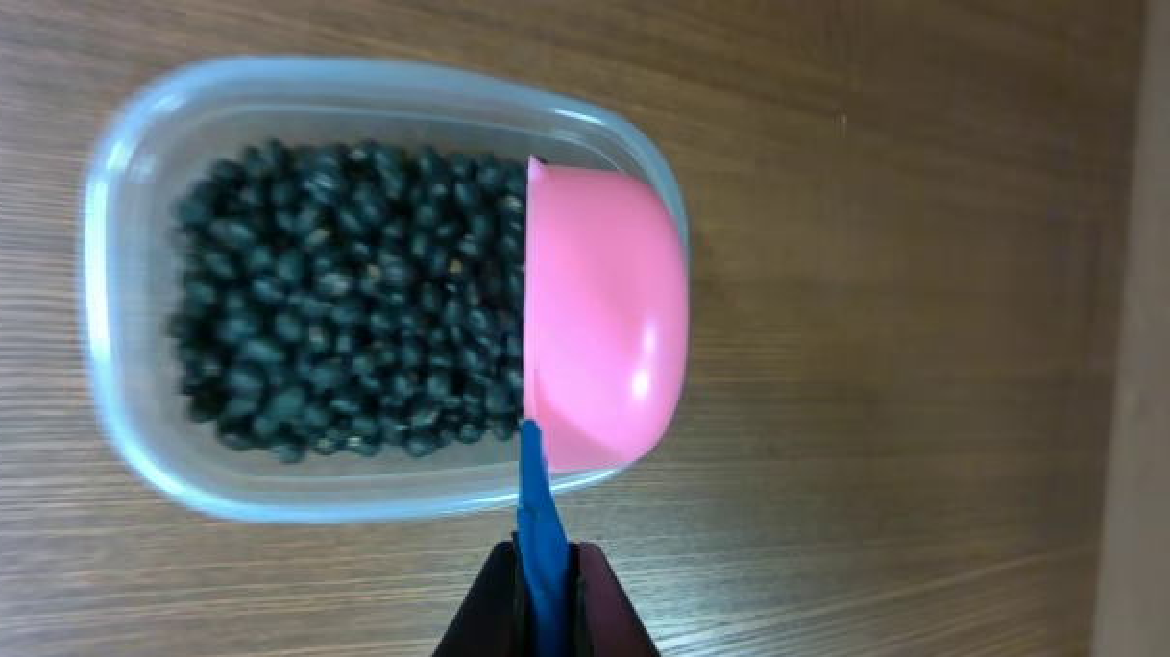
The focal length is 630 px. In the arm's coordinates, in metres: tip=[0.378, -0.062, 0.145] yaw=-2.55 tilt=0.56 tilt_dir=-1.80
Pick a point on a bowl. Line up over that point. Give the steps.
Bowl: at (229, 102)
Going straight down, the gripper lands at: (411, 443)
Offset right in the picture ≈ -0.047 m
Offset up in the picture ≈ 0.090 m
Picture right, in the arm's axes = (cos(yaw), sin(yaw)) = (cos(-2.55), sin(-2.55)) = (-0.830, -0.558)
Picture up, in the arm's axes = (-sin(yaw), cos(yaw)) = (0.558, -0.830)
Move = offset right × picture right + offset up × picture up = -0.047 × (-0.830, -0.558) + 0.090 × (0.558, -0.830) = (0.089, -0.048) m
New position = tip + move = (0.378, -0.062) + (0.089, -0.048) = (0.467, -0.110) m
Length of the move = √(0.089² + (-0.048)²) = 0.101 m
Already lined up (within 0.02 m)? 0.101 ≥ 0.02, so no
